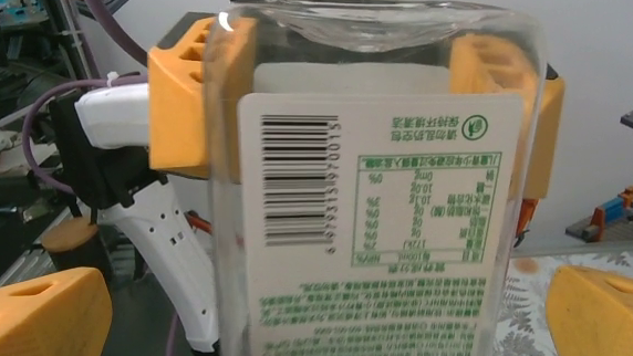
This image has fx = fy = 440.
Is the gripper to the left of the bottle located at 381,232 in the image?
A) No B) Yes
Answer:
B)
